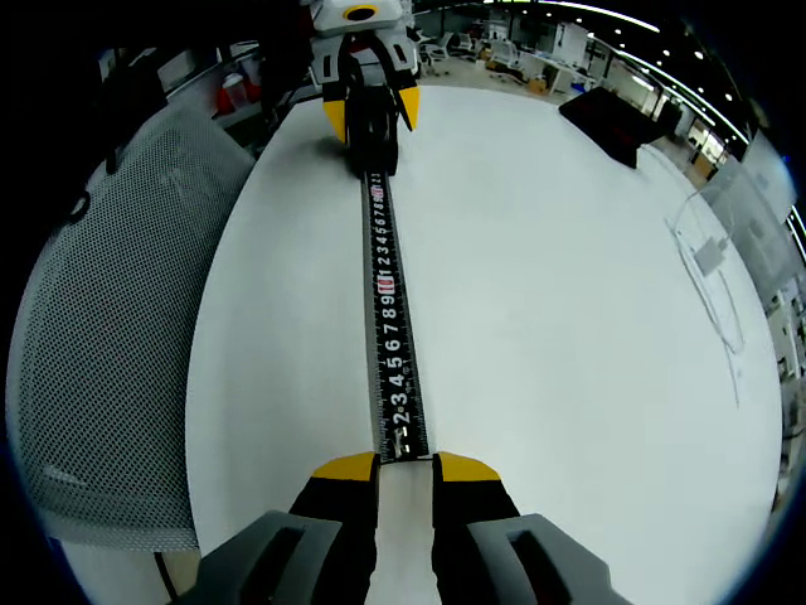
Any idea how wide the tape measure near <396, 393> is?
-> 2.5 cm
